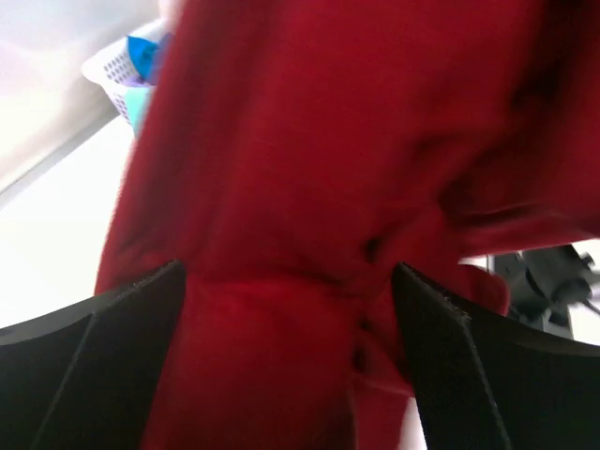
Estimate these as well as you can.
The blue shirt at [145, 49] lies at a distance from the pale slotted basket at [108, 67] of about 8.0 centimetres.
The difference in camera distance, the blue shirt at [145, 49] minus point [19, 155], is 9.3 centimetres.
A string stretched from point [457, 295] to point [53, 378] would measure 10.2 centimetres.
